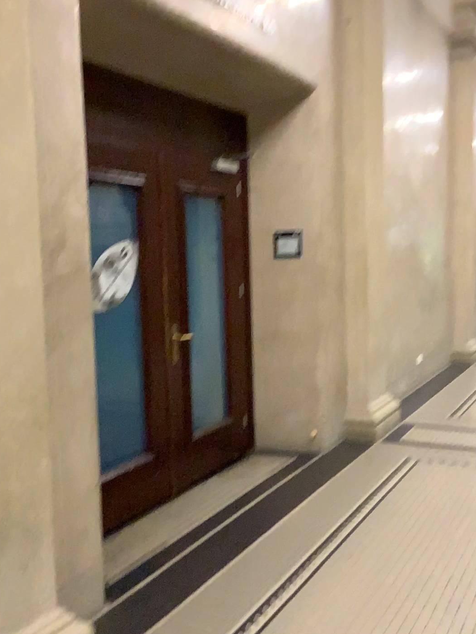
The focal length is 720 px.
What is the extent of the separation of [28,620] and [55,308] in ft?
3.71

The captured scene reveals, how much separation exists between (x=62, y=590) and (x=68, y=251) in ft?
4.39

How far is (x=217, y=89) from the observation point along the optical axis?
4.71 metres

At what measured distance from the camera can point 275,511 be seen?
429cm

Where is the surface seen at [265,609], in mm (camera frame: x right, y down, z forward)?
(116, 1251, 3101)

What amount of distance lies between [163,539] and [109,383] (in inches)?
35.3

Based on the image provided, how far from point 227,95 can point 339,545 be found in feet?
9.75

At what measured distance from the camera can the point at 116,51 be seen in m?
3.76

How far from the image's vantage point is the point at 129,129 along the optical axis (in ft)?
13.8

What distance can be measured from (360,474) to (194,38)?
298cm

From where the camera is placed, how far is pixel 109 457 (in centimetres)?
408

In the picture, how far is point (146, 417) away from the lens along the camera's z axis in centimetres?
440

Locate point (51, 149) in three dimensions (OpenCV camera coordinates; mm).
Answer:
(-728, -655, 2815)

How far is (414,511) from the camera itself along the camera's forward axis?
4.23 meters

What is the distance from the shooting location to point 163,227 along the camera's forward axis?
4.46m

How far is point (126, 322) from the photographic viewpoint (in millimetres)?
4180

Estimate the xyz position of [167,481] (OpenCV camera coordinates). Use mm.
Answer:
(-451, 1045, 4593)
